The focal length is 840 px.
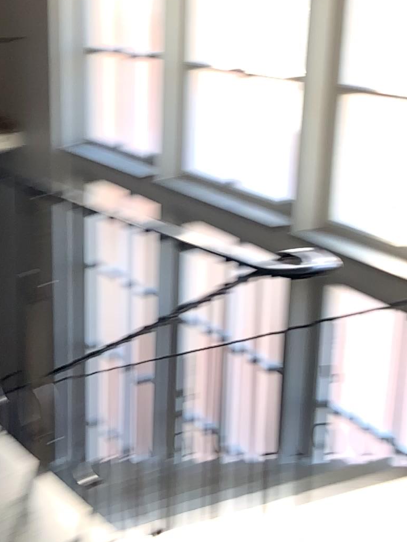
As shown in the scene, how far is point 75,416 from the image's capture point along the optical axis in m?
2.46

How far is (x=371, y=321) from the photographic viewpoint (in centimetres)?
489

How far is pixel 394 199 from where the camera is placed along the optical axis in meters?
4.69

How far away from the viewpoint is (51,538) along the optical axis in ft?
7.68

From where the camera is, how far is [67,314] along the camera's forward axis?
93.3 inches

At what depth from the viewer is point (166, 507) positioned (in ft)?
9.56

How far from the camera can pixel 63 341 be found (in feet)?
7.83

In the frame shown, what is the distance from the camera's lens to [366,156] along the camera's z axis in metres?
4.76

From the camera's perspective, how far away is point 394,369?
191 inches
